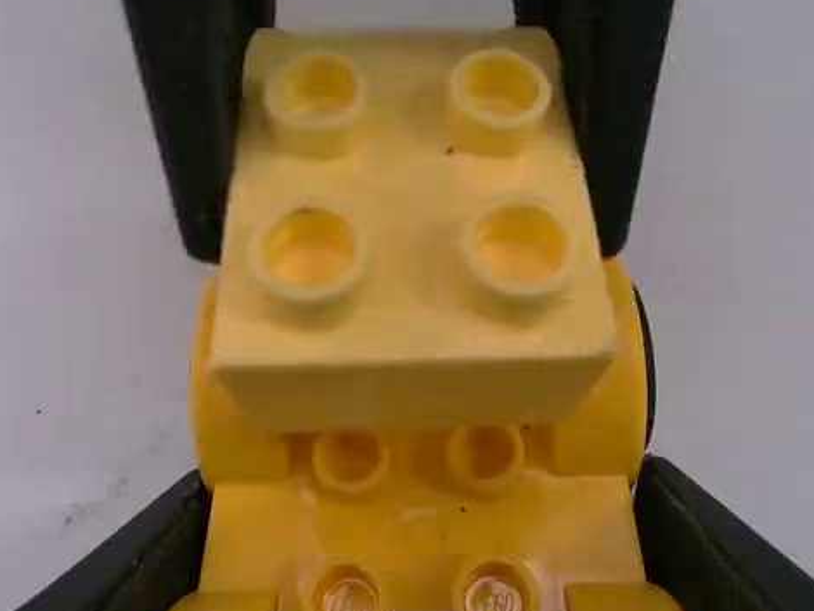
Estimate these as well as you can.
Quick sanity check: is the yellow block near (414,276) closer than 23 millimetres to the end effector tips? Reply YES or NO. NO
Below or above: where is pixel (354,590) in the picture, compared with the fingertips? below
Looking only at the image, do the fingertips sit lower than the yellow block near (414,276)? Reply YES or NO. YES
